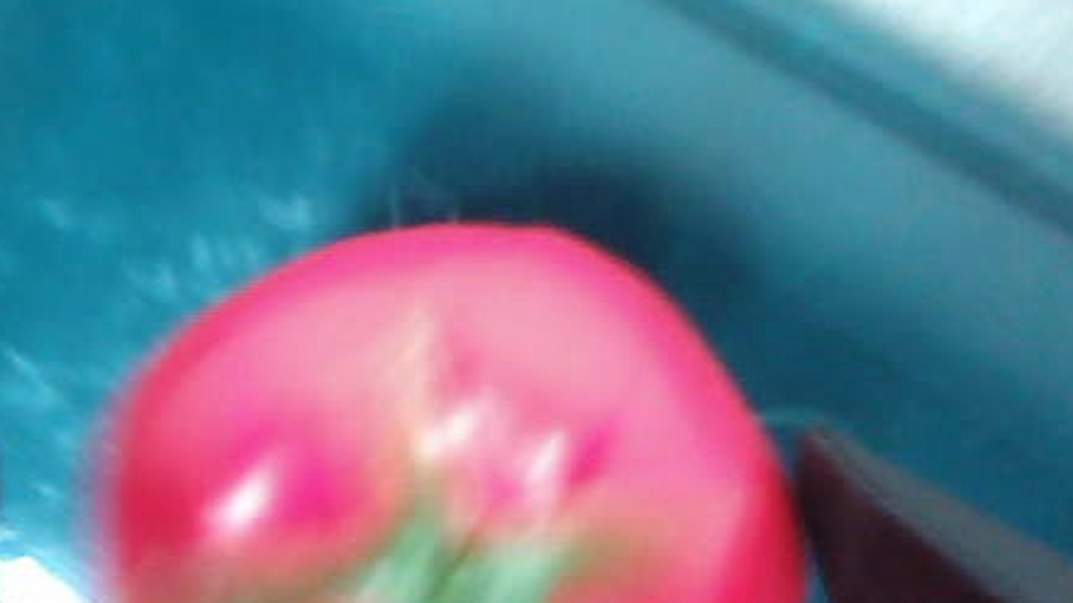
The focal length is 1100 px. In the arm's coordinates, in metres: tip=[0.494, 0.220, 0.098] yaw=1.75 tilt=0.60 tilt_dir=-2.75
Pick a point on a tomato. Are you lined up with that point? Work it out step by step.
Tomato: pixel (449, 523)
Spot straight below the gripper: (403, 466)
Offset right in the image ≈ 0.007 m
Offset up in the image ≈ -0.005 m
Image right, in the arm's axes = (cos(yaw), sin(yaw)) = (cos(1.75), sin(1.75)) = (-0.178, 0.984)
Image up, in the arm's axes = (-sin(yaw), cos(yaw)) = (-0.984, -0.178)
Move = offset right × image right + offset up × image up = 0.007 × (-0.178, 0.984) + (-0.005) × (-0.984, -0.178) = (0.004, 0.008) m
Goal = tip + move = (0.494, 0.220) + (0.004, 0.008) = (0.498, 0.228) m
Distance to move = √(0.004² + 0.008²) = 0.009 m
Lined up (within 0.02 m)? 0.009 < 0.02, so yes
